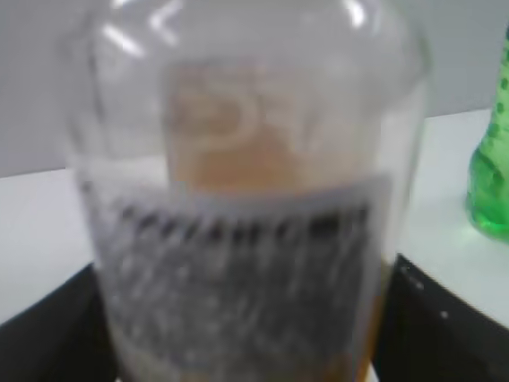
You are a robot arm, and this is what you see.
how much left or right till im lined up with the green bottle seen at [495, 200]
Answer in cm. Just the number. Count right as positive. +11.5
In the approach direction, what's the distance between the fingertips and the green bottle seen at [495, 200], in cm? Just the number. 8.4
